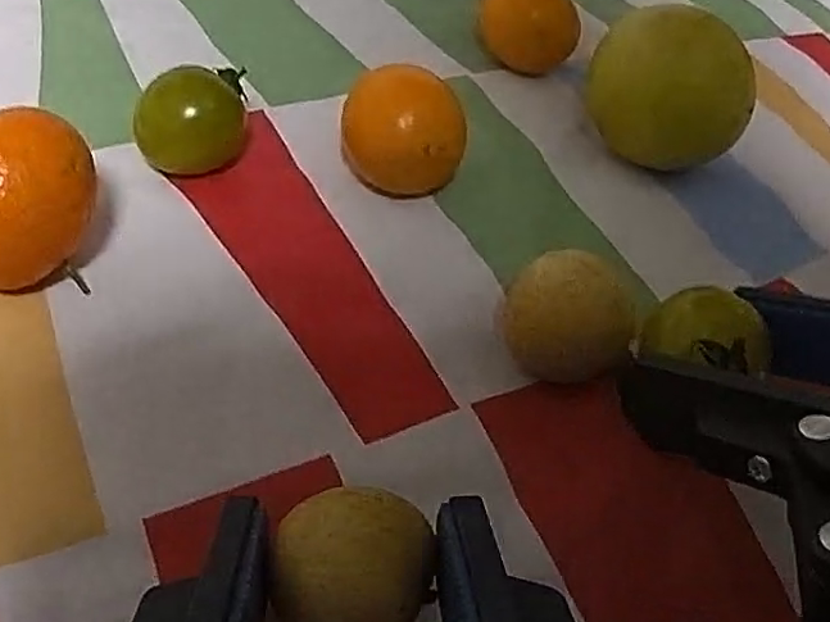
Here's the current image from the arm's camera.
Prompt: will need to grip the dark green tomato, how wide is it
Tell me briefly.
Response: About 29 millimeters, judging by the image.

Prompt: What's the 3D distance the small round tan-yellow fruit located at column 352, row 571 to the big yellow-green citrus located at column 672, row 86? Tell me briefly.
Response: About 156 millimeters apart.

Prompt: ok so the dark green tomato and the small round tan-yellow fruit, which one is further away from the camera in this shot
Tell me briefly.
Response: The dark green tomato, by depth.

